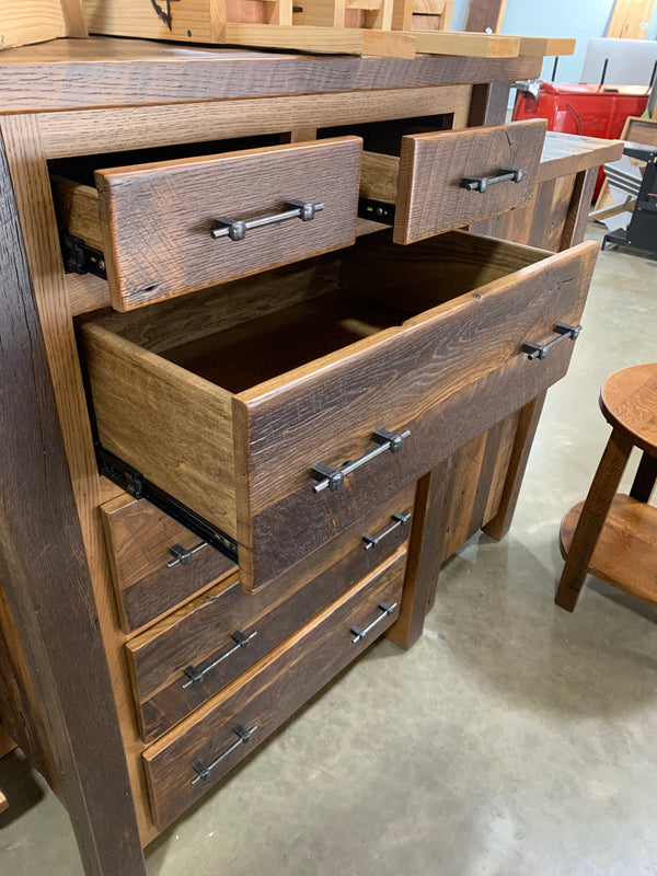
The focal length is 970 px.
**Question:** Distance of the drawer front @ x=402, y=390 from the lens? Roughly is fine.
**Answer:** 1.6 metres

